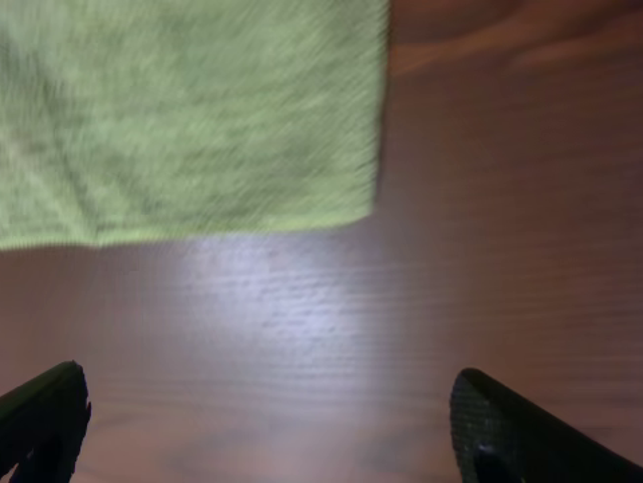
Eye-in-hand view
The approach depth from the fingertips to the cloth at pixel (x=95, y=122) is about 131 mm.
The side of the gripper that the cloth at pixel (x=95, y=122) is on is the left.
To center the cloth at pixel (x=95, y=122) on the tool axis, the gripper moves 79 mm left and 37 mm up.
